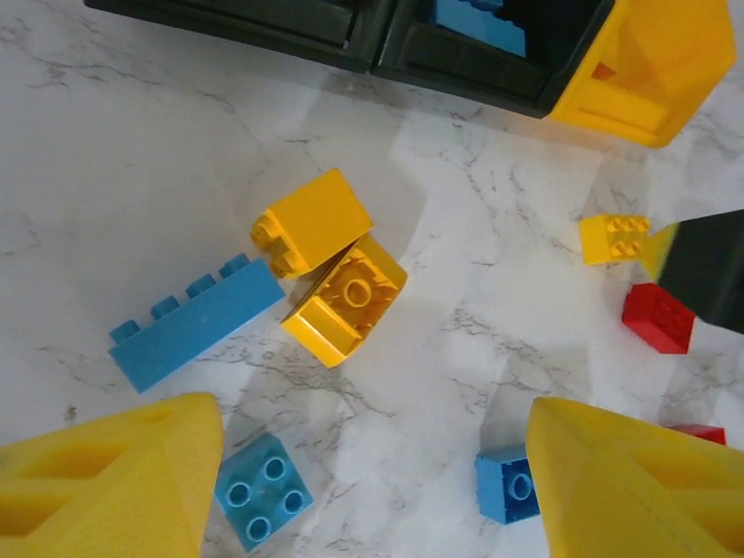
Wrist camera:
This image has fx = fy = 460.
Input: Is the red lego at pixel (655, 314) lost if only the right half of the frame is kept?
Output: no
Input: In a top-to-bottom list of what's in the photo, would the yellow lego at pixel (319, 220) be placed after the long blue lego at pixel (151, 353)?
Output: no
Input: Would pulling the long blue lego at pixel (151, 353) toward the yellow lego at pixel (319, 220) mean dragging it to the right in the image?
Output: yes
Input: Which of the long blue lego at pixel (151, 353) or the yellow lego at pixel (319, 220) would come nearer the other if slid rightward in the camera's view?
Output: the long blue lego
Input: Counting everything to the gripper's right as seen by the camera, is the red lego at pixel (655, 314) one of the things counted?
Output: yes
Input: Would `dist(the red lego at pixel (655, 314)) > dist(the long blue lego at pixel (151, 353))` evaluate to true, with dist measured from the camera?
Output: yes
